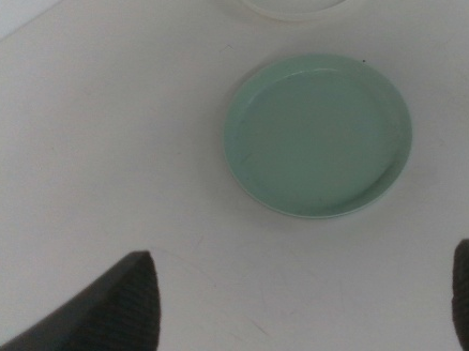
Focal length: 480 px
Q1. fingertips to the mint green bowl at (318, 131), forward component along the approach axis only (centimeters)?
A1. 38.5 cm

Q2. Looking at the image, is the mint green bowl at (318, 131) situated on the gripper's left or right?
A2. right

